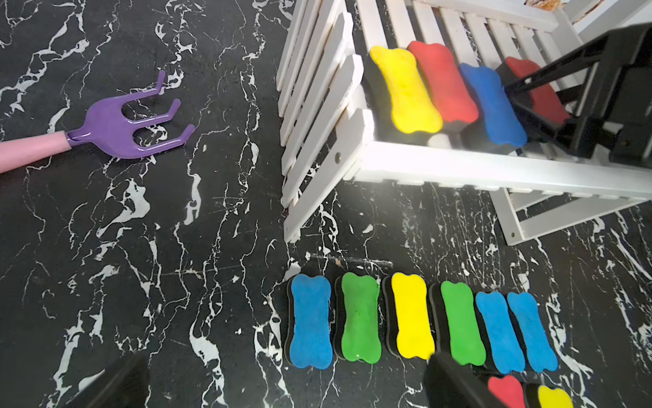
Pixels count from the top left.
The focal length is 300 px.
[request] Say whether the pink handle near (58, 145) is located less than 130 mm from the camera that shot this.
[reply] No
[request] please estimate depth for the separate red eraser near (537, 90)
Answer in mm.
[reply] 251 mm
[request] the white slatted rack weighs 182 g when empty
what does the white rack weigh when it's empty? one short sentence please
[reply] it weighs 182 g when empty.
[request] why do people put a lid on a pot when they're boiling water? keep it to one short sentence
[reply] the lid traps heat so the water boils faster.
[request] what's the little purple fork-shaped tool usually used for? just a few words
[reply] loosening soil when gardening
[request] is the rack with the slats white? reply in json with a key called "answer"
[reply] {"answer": "yes"}
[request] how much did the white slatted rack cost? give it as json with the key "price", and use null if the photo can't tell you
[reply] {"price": null}
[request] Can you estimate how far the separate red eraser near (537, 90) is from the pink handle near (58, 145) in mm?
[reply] 405 mm
